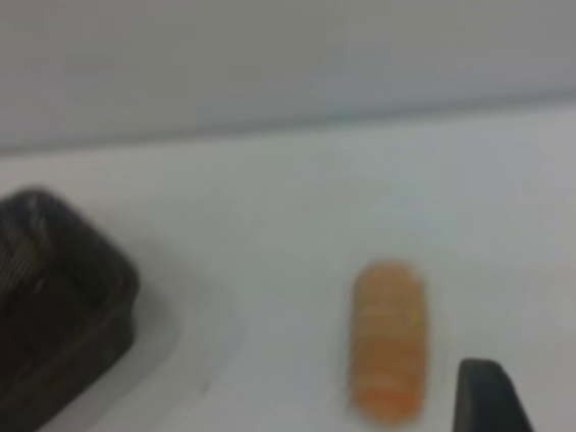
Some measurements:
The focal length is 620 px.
Confirm or deny: the bread is wider than 0.04 meters.
Answer: Yep.
If you measured the bread with a tape, what would you get along its longest side? Reply in plain English.
Answer: Maybe 0.137 meters.
How far from the camera would you say the bread is? Reply in plain English.
Answer: Its depth is about 0.479 meters.
